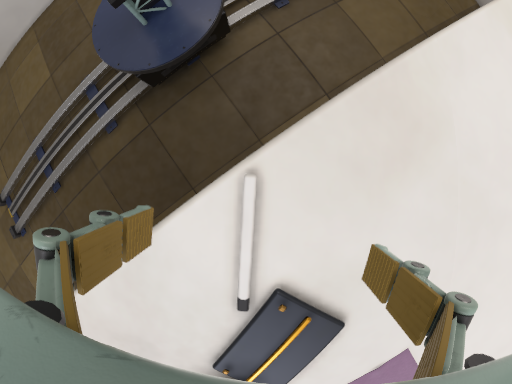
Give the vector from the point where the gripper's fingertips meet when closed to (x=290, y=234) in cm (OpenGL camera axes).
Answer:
(3.1, -0.1, -6.2)

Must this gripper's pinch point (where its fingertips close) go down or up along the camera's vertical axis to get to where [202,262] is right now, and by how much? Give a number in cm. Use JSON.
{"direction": "down", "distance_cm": 3.3}

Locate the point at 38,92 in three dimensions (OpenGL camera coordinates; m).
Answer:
(-1.163, 0.532, -0.957)

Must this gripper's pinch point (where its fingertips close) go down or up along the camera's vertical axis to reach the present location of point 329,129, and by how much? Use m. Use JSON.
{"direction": "up", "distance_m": 0.105}

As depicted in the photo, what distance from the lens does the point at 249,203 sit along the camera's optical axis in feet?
0.808

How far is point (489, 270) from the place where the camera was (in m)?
0.256

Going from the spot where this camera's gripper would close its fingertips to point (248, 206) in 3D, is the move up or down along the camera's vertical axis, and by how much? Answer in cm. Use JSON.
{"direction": "up", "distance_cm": 2.9}

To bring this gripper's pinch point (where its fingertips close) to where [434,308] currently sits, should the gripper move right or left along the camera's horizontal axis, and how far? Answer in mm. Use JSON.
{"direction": "right", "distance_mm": 89}

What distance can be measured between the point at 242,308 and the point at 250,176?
14.3 cm

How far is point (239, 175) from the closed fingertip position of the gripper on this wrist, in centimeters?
8.4

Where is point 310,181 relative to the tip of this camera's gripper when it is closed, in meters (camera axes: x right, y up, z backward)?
(0.050, 0.053, -0.055)

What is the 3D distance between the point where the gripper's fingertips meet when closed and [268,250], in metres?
0.068

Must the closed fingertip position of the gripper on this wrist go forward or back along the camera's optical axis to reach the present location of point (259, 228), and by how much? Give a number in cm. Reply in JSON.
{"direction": "forward", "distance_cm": 6.3}

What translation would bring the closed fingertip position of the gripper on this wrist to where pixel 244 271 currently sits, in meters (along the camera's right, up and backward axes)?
(-0.016, -0.039, -0.059)

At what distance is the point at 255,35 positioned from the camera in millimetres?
905

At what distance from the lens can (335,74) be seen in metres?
0.913

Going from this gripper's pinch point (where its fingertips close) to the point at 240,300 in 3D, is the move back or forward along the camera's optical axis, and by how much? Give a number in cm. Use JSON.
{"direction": "forward", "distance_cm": 6.4}

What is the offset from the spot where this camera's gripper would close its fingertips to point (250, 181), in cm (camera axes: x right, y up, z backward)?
(-0.9, 5.3, -4.8)
